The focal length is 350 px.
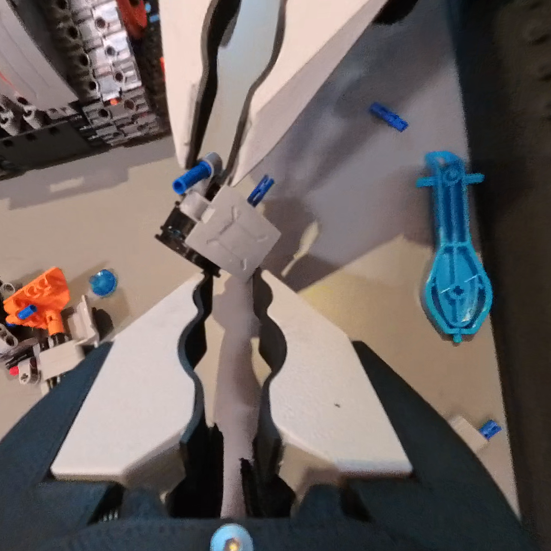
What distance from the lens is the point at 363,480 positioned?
6.1cm

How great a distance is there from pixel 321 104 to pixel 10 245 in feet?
0.72

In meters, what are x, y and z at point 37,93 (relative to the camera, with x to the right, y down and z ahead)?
(-0.123, -0.093, 0.174)

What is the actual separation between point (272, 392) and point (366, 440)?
0.85 inches

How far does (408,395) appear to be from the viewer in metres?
0.08

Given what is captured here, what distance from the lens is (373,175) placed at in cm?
20.0

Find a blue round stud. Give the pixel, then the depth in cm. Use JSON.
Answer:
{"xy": [103, 282], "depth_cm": 19.1}

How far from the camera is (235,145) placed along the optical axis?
11.1 centimetres

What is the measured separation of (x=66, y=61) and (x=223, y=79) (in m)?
0.10

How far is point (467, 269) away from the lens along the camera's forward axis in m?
0.17

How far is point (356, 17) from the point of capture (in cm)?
10.1

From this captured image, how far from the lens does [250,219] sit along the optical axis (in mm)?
126

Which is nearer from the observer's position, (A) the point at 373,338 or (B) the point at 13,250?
(A) the point at 373,338

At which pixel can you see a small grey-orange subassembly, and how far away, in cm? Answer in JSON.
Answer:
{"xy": [24, 324], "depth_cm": 17.1}

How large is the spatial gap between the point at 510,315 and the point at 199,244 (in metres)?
0.13

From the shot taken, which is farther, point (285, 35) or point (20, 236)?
point (20, 236)

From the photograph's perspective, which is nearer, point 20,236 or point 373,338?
point 373,338

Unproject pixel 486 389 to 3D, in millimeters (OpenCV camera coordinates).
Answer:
(90, 50, 157)

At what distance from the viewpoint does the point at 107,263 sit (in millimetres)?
202
